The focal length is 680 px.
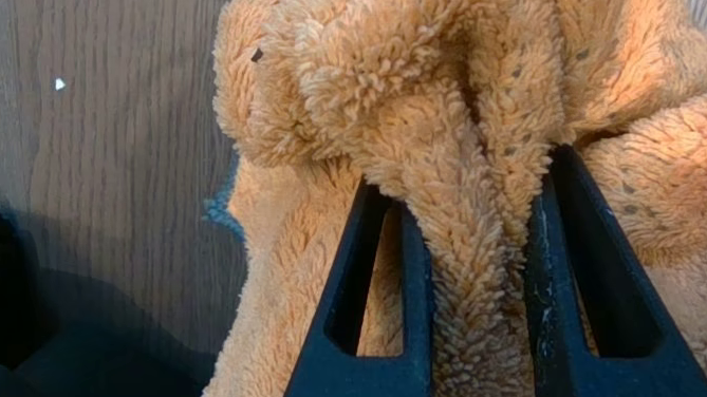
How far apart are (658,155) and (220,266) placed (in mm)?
363

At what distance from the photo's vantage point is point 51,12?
0.405m

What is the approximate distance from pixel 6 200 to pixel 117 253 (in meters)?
0.080

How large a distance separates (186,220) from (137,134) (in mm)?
62

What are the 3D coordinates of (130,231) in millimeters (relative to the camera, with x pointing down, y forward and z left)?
(21, 463, 145)

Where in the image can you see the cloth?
[477,105]

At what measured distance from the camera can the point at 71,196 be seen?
46.0cm

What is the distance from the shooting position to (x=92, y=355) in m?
0.465

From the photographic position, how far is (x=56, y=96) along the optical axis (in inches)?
16.86

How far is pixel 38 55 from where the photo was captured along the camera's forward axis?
419mm

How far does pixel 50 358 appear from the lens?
449 millimetres

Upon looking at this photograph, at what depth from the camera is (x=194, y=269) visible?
0.465 metres

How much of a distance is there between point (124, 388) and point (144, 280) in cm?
7.0

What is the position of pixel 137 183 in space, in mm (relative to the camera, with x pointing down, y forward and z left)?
(-10, 445, 135)

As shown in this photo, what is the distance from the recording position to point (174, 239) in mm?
458
